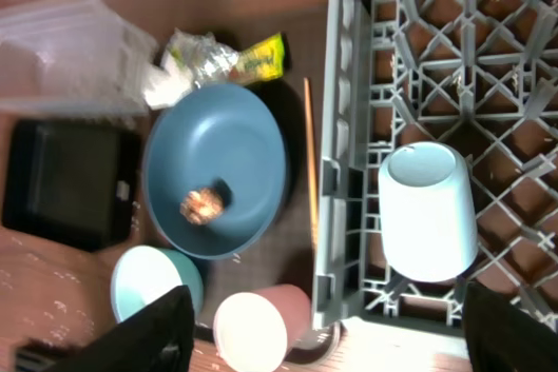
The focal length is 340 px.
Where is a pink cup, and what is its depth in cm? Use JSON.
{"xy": [263, 316], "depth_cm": 31.3}
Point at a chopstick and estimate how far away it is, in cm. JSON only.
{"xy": [311, 161], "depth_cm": 39.2}
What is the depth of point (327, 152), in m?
0.283
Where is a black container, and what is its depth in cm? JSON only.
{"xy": [73, 157], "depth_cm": 55.8}
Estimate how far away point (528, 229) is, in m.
0.295
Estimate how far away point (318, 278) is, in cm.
28.1
